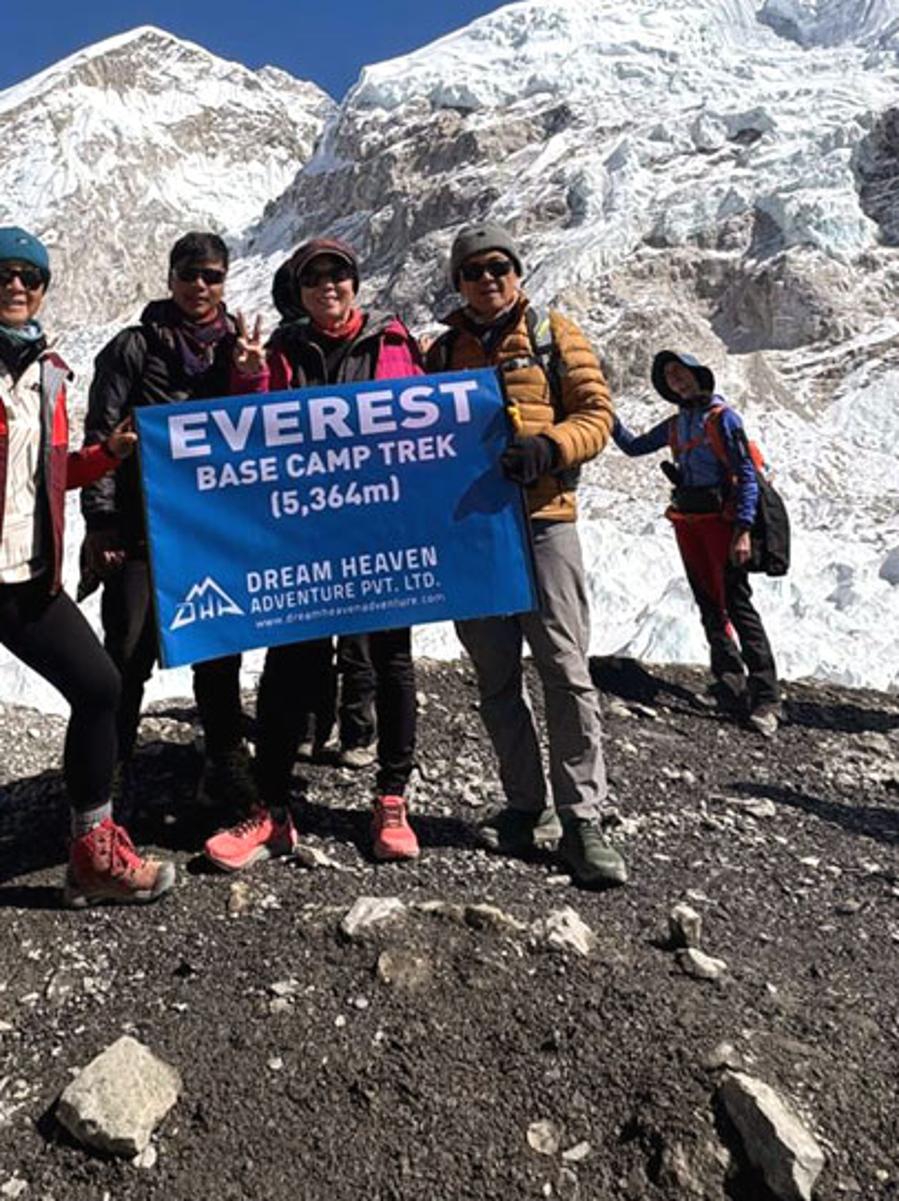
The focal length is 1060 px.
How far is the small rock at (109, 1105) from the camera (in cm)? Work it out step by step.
Edges: (149, 1047), (79, 1145)
Real span ≈ 27.6 cm
Span in the image = sqrt((149 - 79)^2 + (1145 - 1047)^2) = 120 px
Distance = focal length * real span / span in the image = 1060 * 27.6 / 120 = 243.8 cm
